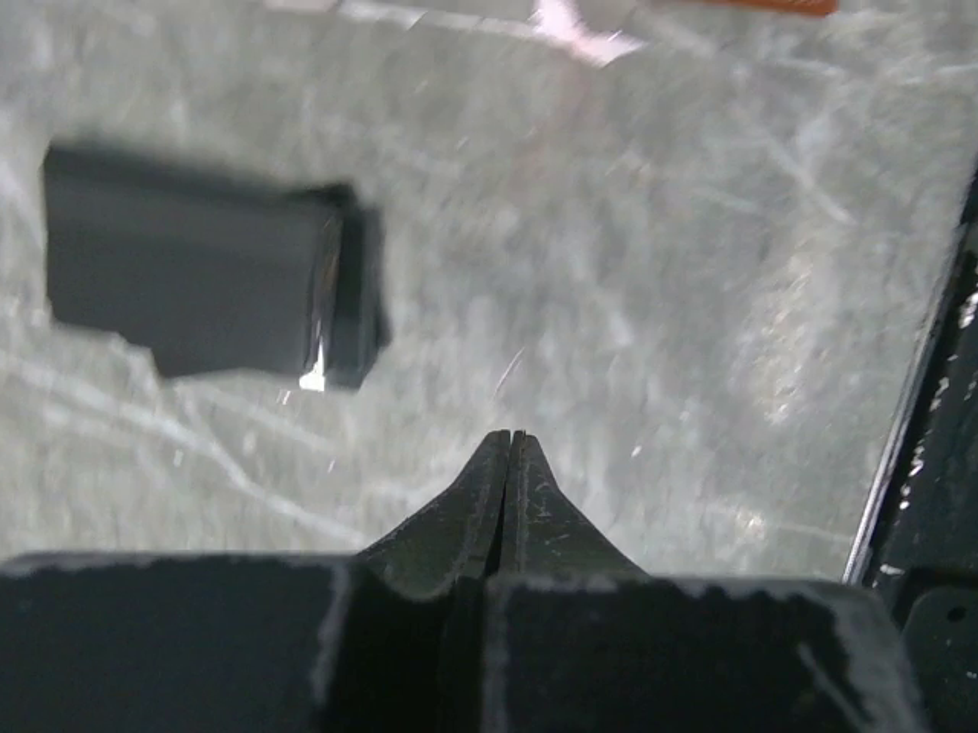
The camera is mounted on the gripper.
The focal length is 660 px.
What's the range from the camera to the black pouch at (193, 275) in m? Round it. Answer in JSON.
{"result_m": 0.21}
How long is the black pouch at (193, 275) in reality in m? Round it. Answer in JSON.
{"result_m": 0.11}
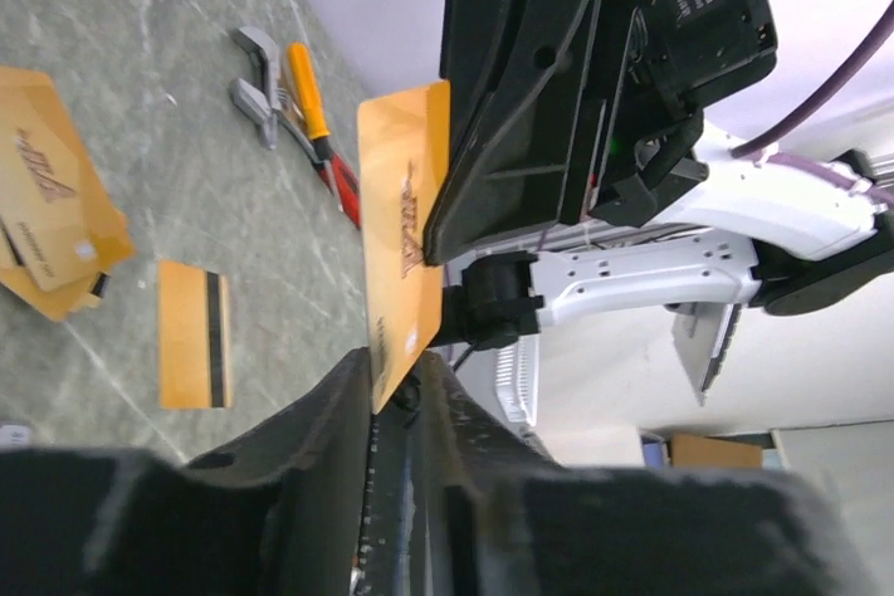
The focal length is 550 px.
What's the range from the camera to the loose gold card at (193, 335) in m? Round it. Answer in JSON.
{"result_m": 0.32}
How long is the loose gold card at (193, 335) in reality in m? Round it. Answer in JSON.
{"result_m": 0.09}
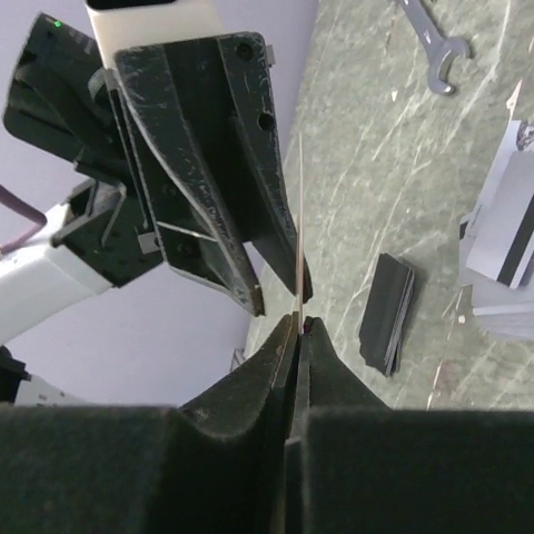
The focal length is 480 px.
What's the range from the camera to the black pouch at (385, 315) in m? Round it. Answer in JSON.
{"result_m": 0.43}
